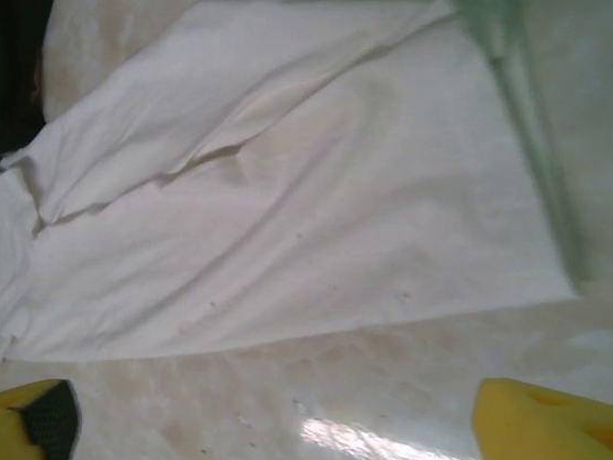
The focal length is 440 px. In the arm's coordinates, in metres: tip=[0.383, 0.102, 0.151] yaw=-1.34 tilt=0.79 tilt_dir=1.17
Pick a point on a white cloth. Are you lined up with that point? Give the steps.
White cloth: pixel (301, 167)
Spot straight below the gripper: (460, 308)
Gap right in the picture ~ -0.085 m
Gap up in the picture ~ 0.071 m
Picture right, in the arm's axes = (cos(yaw), sin(yaw)) = (cos(-1.34), sin(-1.34)) = (0.229, -0.973)
Picture up, in the arm's axes = (-sin(yaw), cos(yaw)) = (0.973, 0.229)
Move = gap right * picture right + gap up * picture up = -0.085 * (0.229, -0.973) + 0.071 * (0.973, 0.229) = (0.050, 0.099) m
Goal = tip + move = (0.383, 0.102) + (0.050, 0.099) = (0.433, 0.201) m
Length of the move = sqrt(0.050**2 + 0.099**2) = 0.111 m
Lined up (within 0.02 m)? 0.111 >= 0.02, so no
